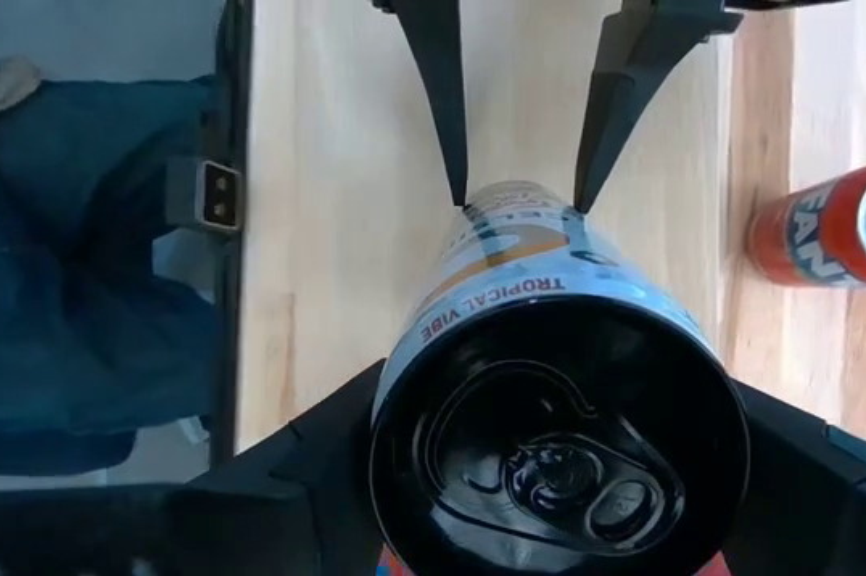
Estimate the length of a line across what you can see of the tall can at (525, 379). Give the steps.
True span ≈ 5.0 cm
Edge pixels: (383, 378), (730, 381)
Span in the image = √((730 - 383)² + (381 - 378)²) = 347 px
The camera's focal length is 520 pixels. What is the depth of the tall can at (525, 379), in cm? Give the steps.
Depth = focal length · true span / span in the image = 520 · 5.0 / 347 = 7.5 cm
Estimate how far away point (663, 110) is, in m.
0.24
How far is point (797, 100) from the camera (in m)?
0.38
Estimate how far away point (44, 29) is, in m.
1.27
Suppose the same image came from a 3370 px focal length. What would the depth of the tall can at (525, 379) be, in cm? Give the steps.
Depth = focal length · true span / span in the image = 3370 · 5.0 / 347 = 48.6 cm
